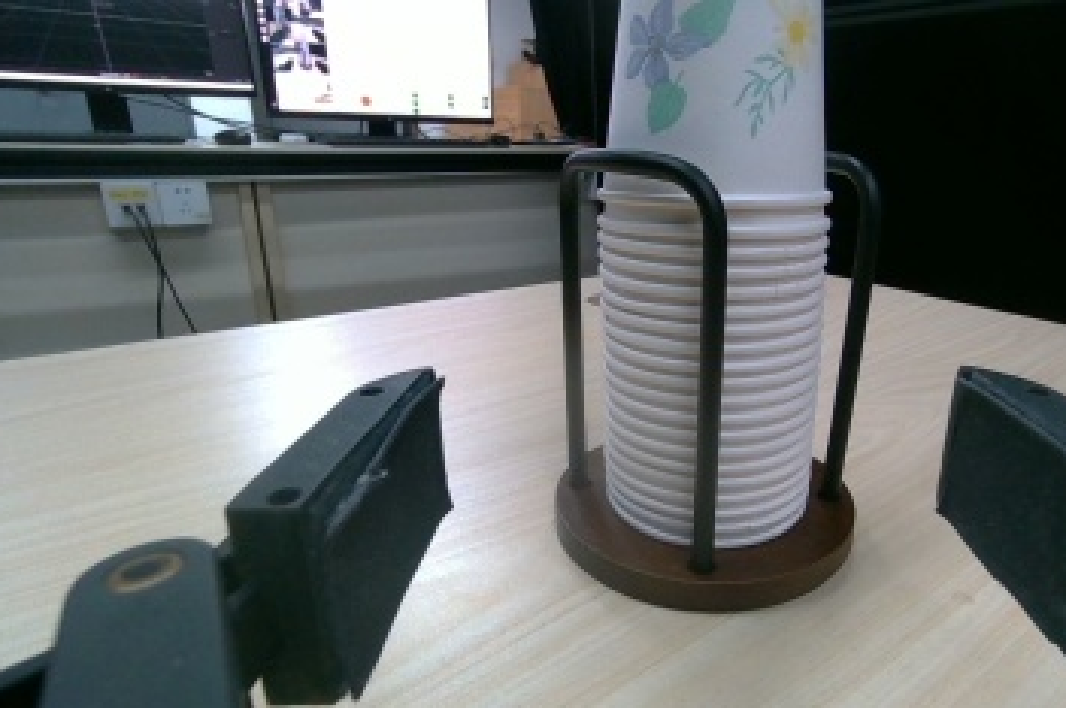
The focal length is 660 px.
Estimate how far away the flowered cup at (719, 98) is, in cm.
18.3
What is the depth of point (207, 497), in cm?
25.0
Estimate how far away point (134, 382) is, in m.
0.355
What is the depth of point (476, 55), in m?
1.815
